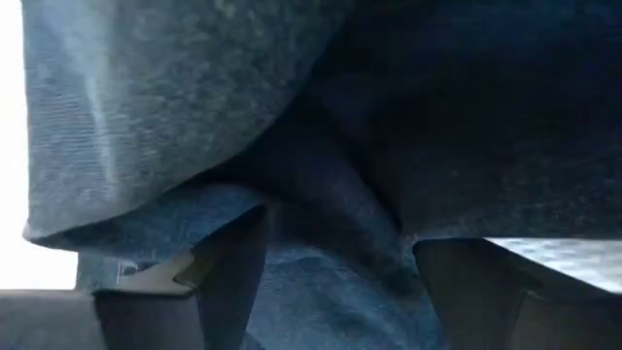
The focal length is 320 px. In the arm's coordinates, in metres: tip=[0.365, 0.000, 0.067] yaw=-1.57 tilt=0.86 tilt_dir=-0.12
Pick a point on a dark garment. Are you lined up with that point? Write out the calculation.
Dark garment: pixel (330, 210)
Spot straight below the gripper: (337, 233)
Gap right in the image: about -0.003 m
Gap up in the image: about 0.008 m
Image right, in the arm's axes = (cos(yaw), sin(yaw)) = (cos(-1.57), sin(-1.57)) = (0.001, -1.000)
Image up, in the arm's axes = (-sin(yaw), cos(yaw)) = (1.000, 0.001)
Move = gap right * image right + gap up * image up = -0.003 * (0.001, -1.000) + 0.008 * (1.000, 0.001) = (0.008, 0.003) m
New position = tip + move = (0.365, 0.000) + (0.008, 0.003) = (0.373, 0.003) m
Distance to move = sqrt(0.008^2 + 0.003^2) = 0.009 m
Lined up (within 0.02 m)? 0.009 < 0.02, so yes
